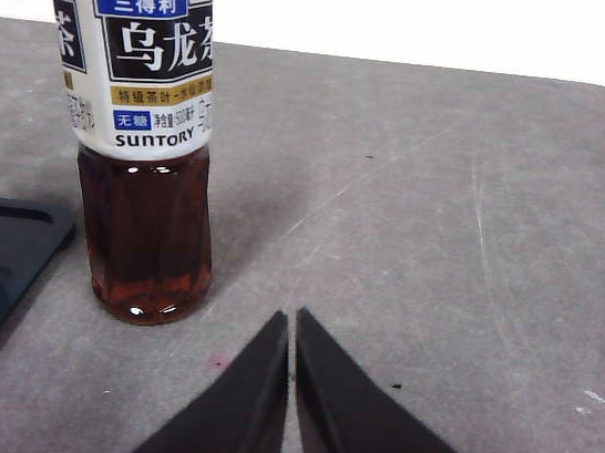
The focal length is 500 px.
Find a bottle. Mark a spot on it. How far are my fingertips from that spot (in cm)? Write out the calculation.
Where the fingertips would meet: at (293, 326), depth ≈ 12.3 cm
Bottle: at (131, 0), depth ≈ 16.9 cm
Forward = object depth − fingertip depth = 16.9 − 12.3 = 4.6 cm
Right of the fingertips ≈ -5.4 cm
Down from the fingertips ≈ -9.9 cm
Straight-line distance = √(forward² + right² + down²) = √(4.6² + (-5.4)² + (-9.9)²) = 12.2 cm
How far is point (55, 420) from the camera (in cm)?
21.6
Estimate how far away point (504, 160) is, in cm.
46.8
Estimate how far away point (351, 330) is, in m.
0.28
